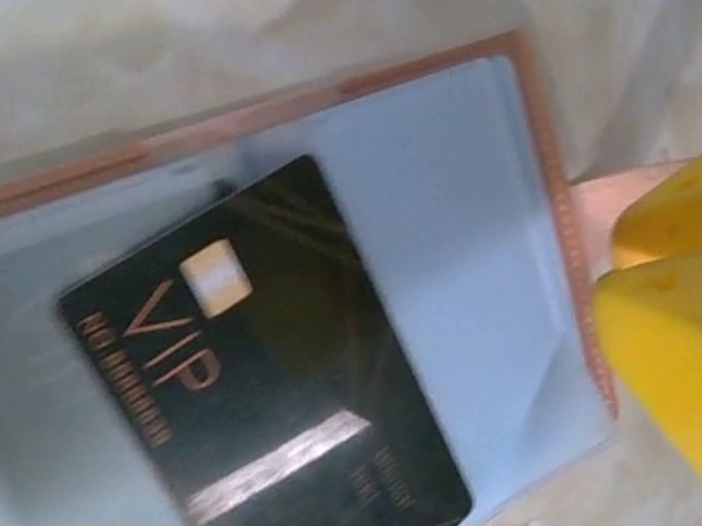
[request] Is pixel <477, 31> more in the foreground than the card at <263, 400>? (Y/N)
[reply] N
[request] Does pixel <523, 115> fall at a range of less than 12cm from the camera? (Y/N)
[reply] N
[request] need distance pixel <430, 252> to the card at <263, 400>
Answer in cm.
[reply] Just about 4.9cm.
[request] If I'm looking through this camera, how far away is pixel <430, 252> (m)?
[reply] Estimated at 0.166m.
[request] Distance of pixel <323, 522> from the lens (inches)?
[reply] The depth is 5.9in.
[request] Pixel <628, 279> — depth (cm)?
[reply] The depth is 12.5cm.
